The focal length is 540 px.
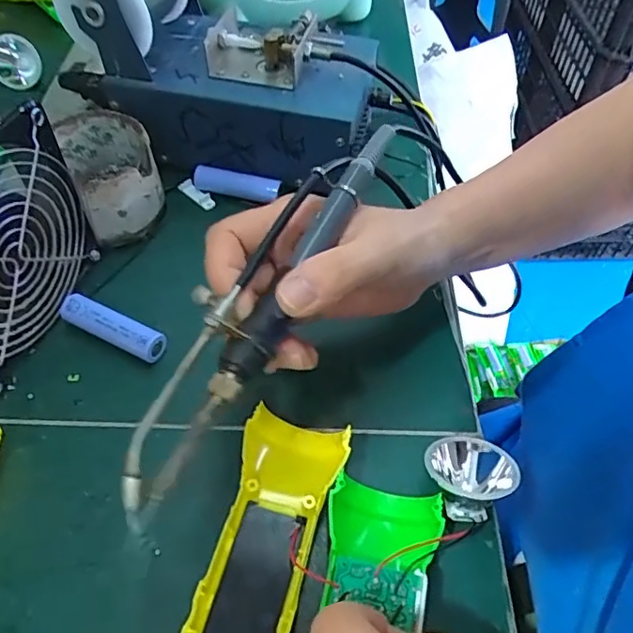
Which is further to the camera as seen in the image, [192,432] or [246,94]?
[246,94]

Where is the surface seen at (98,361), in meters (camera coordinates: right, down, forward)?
(-0.129, 0.026, 0.321)

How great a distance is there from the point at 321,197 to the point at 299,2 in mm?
372

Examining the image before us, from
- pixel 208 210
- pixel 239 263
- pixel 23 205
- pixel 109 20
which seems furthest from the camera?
pixel 208 210

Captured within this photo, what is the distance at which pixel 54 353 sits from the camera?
1.061ft

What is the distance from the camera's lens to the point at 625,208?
1.114 ft

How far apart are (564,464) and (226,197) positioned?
289mm

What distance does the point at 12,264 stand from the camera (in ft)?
0.934

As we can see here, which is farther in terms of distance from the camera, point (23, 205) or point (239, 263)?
point (23, 205)

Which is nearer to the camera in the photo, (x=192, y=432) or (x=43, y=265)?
(x=192, y=432)

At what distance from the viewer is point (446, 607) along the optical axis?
0.247 metres

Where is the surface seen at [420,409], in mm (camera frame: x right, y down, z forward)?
(60, 54, 312)

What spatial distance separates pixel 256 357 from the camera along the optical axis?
0.221 metres

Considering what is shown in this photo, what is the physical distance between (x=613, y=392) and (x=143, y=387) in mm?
238

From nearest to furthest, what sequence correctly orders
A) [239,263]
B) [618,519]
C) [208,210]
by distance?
[618,519] < [239,263] < [208,210]

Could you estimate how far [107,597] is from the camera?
24.6cm

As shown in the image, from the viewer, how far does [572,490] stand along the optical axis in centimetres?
21.9

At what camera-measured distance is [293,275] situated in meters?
0.222

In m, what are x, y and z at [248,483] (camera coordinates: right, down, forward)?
(-0.032, 0.079, 0.258)

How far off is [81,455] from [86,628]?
84mm

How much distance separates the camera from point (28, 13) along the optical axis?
0.591m

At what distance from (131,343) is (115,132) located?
0.555ft

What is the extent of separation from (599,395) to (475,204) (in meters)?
0.127
